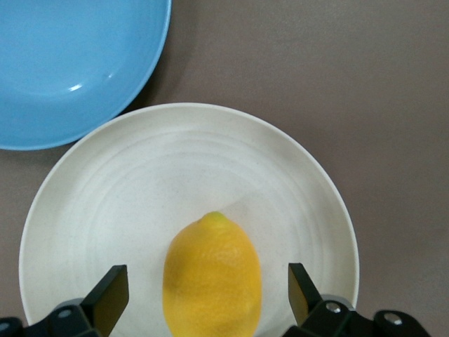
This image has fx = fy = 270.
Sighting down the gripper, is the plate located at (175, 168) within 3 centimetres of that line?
No.
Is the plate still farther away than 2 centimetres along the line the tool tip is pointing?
Yes.
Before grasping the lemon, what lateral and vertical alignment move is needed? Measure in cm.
0.2 right and 0.3 down
